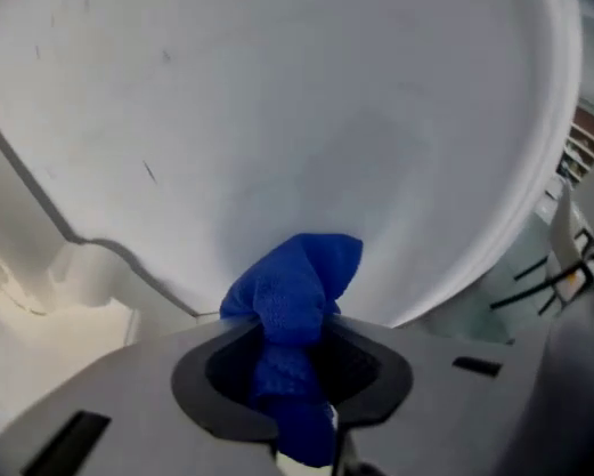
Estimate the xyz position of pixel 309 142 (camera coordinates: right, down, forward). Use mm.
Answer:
(7, -47, 78)

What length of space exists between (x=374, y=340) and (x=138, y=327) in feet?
0.443

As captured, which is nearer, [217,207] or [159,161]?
[159,161]

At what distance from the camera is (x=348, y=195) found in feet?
0.351

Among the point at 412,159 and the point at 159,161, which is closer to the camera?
the point at 159,161

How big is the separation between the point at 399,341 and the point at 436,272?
331 mm

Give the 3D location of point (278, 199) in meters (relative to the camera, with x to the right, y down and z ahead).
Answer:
(-0.010, -0.022, 0.096)

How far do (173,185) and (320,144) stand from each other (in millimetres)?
77

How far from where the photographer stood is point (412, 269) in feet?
0.765

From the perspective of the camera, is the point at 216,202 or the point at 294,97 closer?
the point at 294,97

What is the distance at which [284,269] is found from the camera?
0.325 ft

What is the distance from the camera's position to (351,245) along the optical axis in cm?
13.3

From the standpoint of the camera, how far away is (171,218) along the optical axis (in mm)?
83

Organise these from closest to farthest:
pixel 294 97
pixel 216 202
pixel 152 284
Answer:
pixel 294 97 < pixel 216 202 < pixel 152 284

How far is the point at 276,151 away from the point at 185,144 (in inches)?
1.68

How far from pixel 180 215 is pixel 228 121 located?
5.7 centimetres

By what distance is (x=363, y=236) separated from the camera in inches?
5.55

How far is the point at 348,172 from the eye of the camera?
3.76 inches

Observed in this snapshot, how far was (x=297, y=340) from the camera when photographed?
8.6cm

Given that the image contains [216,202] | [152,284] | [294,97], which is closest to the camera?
[294,97]

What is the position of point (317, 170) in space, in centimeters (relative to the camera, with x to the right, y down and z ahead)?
(1.1, -3.7, 9.0)

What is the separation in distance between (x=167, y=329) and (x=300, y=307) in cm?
10.8

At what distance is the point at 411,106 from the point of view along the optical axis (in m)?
0.074
